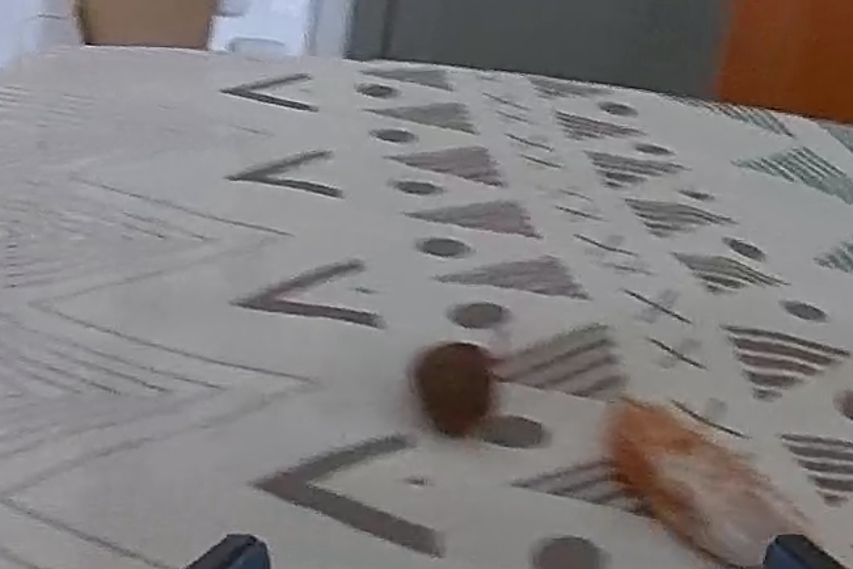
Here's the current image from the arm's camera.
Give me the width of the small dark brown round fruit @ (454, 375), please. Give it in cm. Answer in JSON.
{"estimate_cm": 2.2}

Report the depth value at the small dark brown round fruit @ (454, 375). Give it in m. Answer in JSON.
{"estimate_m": 0.262}

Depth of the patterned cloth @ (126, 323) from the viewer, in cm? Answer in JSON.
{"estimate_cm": 27.4}

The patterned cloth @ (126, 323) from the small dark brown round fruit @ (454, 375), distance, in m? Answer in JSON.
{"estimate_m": 0.101}

